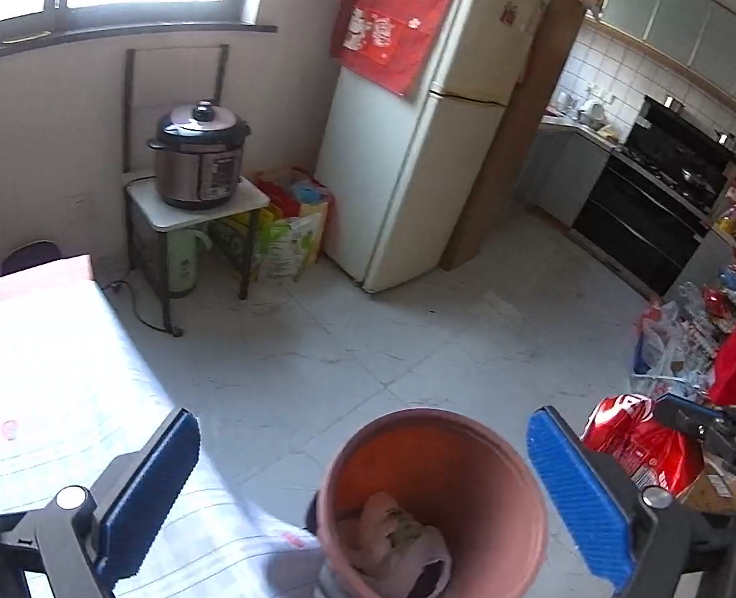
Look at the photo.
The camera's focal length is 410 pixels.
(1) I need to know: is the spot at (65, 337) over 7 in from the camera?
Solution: yes
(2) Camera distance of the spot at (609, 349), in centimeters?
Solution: Estimated at 191.5 cm.
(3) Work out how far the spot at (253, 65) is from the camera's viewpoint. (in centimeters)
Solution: Maybe 126.3 cm.
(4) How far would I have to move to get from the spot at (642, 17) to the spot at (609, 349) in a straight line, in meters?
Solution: Estimated: 2.424 m.
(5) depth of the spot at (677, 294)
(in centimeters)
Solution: The spot at (677, 294) sits about 220.6 cm away.
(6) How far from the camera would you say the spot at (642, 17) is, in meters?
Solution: Somewhere near 1.940 m.
